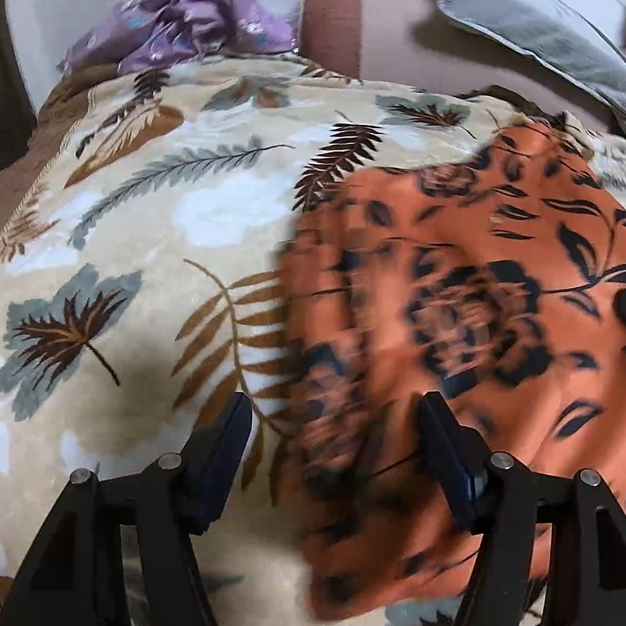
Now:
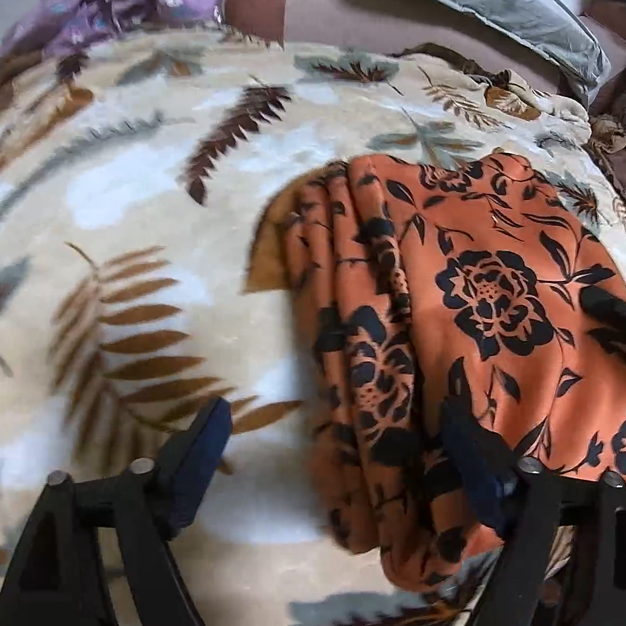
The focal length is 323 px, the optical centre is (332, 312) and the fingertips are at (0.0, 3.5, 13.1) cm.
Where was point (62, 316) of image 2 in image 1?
[189, 334]
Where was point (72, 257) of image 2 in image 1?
[193, 275]
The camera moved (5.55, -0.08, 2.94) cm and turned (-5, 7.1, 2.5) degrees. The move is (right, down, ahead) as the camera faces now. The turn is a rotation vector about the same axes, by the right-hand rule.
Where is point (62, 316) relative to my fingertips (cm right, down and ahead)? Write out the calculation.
In image 1: (189, 334)
Lens distortion: too large to triangulate
Estimated depth: about 15.6 cm
Right of the camera: about -17.6 cm
Down from the camera: about 0.3 cm
From the fingertips = (right, down, depth) - fingertips = (-17.6, 0.3, 15.6) - (0.0, 3.5, 13.1) = (-17.6, -3.2, 2.5) cm
Between the fingers? no
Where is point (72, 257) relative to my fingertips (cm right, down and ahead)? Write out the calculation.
In image 1: (193, 275)
Lens distortion: too large to triangulate
Estimated depth: about 17.5 cm
Right of the camera: about -18.8 cm
Down from the camera: about -4.0 cm
From the fingertips = (right, down, depth) - fingertips = (-18.8, -4.0, 17.5) - (0.0, 3.5, 13.1) = (-18.8, -7.5, 4.4) cm
Between the fingers? no
